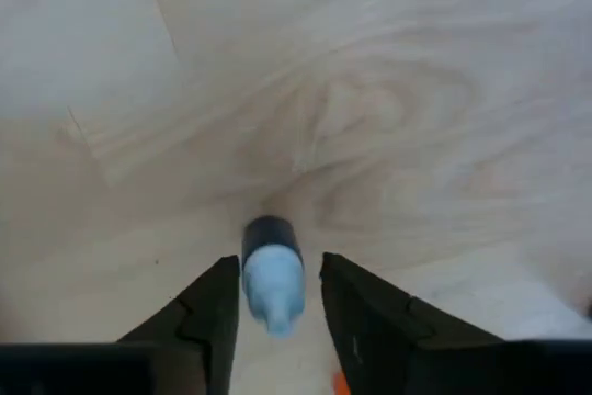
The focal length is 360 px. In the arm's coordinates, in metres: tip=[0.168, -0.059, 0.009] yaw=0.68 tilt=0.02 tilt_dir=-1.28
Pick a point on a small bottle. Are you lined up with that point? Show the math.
Small bottle: at (271, 258)
Going straight down, the gripper lands at: (277, 262)
Error right in the picture ≈ -0.004 m
Error up in the picture ≈ 0.013 m
Picture right, in the arm's axes = (cos(yaw), sin(yaw)) = (cos(0.68), sin(0.68)) = (0.778, 0.629)
Picture up, in the arm's axes = (-sin(yaw), cos(yaw)) = (-0.629, 0.778)
Move = error right * picture right + error up * picture up = -0.004 * (0.778, 0.629) + 0.013 * (-0.629, 0.778) = (-0.011, 0.008) m
Target = tip + move = (0.168, -0.059) + (-0.011, 0.008) = (0.157, -0.051) m
Distance to move = sqrt((-0.011)^2 + 0.008^2) = 0.014 m
Lined up (within 0.02 m)? 0.014 < 0.02, so yes
